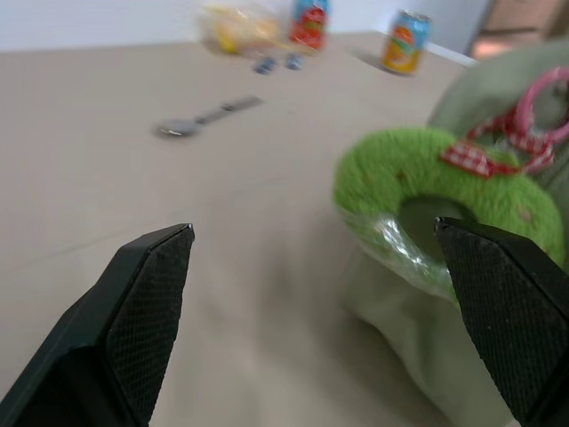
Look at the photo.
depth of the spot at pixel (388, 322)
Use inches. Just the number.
6.7

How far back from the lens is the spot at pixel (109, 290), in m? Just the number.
0.065

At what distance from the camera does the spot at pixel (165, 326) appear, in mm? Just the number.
80

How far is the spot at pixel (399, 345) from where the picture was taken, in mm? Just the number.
169

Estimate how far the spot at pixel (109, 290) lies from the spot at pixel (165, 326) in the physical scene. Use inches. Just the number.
0.7

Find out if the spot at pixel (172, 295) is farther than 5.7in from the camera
no

